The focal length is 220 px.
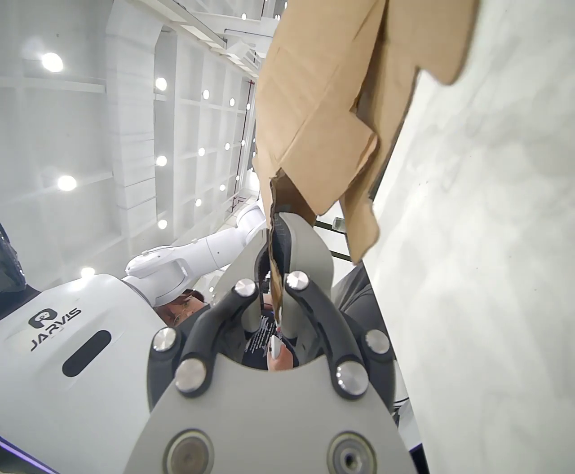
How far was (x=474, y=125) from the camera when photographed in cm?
27.7

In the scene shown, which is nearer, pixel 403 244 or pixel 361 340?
pixel 361 340

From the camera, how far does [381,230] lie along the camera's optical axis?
20.17 inches

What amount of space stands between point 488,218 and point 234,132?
6.342m

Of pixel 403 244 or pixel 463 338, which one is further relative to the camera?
pixel 403 244

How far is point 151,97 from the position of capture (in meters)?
3.665

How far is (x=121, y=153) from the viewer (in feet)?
11.278

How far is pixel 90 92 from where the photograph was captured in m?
2.929

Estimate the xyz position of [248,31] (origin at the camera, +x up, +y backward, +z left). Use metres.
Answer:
(3.698, -3.946, 0.669)

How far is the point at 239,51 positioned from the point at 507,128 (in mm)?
5275

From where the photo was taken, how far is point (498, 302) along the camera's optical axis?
0.626 ft

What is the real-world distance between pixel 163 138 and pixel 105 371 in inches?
189.01

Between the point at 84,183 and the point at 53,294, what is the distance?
4019 mm

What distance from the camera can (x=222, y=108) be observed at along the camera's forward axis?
16.988 ft

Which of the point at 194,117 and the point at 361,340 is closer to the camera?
the point at 361,340

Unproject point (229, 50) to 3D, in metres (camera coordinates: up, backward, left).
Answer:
(3.421, -4.106, 1.074)

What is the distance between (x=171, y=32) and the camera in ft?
11.798
